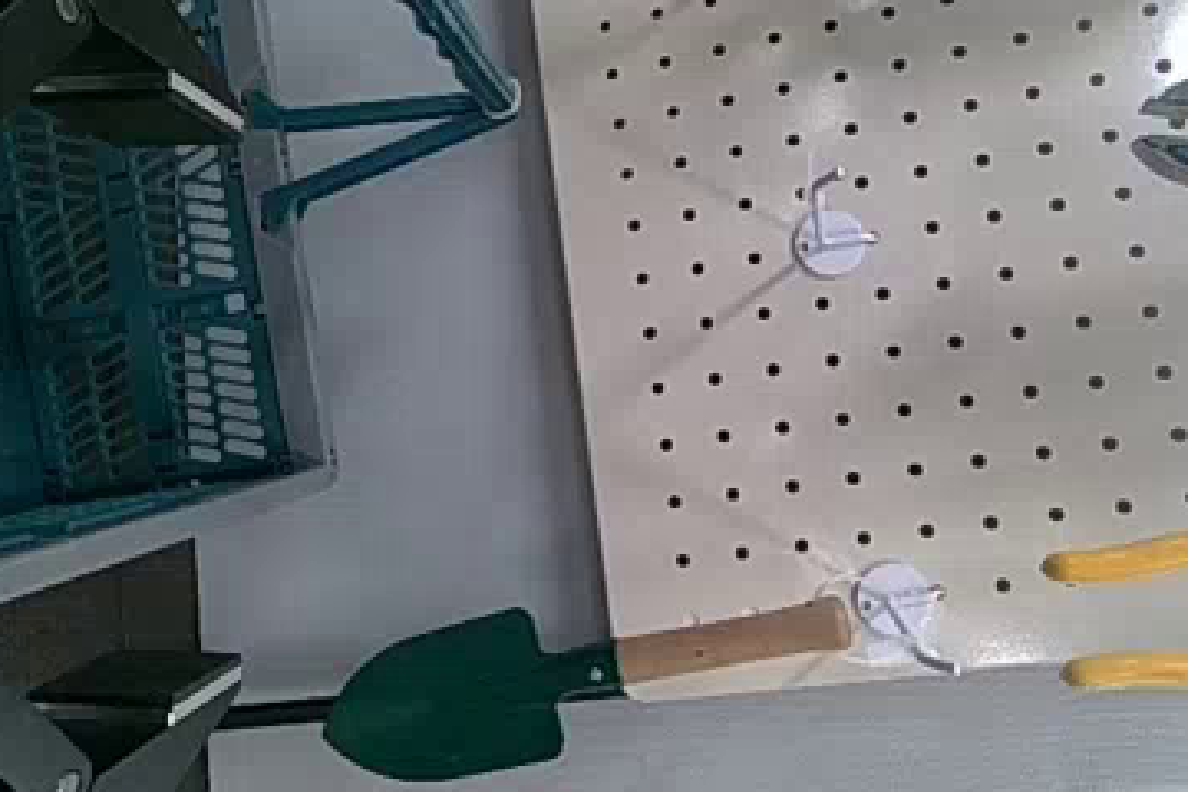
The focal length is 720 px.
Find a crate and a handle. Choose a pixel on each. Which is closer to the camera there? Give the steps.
Crate: at (143, 295), depth ≈ 32.3 cm
Handle: at (803, 628), depth ≈ 26.6 cm
Depths: 26.6 < 32.3
Closer to the camera: handle
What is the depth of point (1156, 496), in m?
0.320
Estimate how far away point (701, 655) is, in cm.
27.5
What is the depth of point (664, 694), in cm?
35.1
